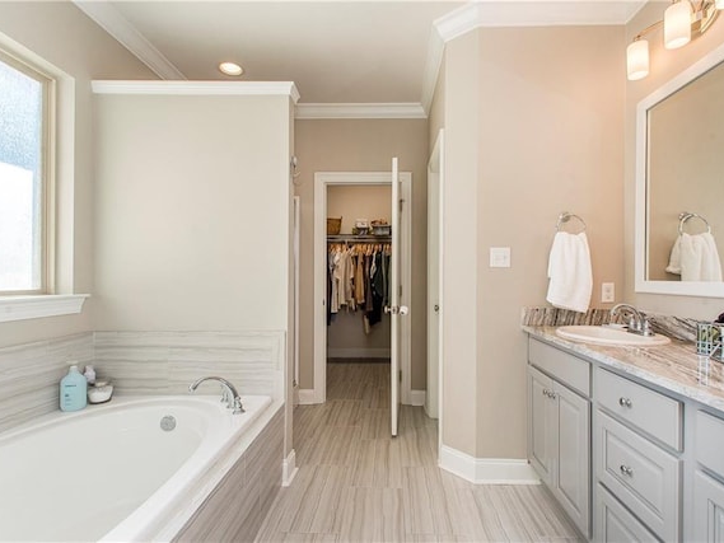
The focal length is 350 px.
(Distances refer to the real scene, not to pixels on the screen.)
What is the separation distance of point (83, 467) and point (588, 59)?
3.35m

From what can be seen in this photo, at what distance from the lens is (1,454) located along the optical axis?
1.46 m

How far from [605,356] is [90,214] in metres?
2.64

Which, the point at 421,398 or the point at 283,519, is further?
the point at 421,398

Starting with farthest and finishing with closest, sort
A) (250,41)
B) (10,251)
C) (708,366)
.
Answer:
(250,41)
(10,251)
(708,366)

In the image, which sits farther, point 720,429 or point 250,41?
point 250,41

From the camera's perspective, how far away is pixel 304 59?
8.16 feet

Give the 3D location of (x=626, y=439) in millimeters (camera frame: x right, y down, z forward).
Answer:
(904, 572, 1181)

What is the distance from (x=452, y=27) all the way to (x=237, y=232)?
5.72 ft

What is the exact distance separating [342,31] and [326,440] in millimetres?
2705

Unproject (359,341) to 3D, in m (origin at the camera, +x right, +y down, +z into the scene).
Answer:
(-0.03, 0.99, 5.02)

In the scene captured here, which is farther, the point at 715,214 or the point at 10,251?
the point at 10,251

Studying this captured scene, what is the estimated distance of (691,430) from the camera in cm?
93

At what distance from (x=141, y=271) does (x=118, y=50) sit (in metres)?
1.39

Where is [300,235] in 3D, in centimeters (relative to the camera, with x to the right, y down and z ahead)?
(-55, -33, 325)

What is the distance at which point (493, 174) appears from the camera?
2.01 m

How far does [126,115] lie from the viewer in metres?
2.08

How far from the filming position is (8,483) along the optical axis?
4.74 feet

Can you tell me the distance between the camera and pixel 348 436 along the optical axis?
2.58 metres

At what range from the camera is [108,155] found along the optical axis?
6.83 ft

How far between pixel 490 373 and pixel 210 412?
153cm

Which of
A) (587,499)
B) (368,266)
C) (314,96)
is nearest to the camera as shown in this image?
(587,499)

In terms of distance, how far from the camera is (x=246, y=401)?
194 cm
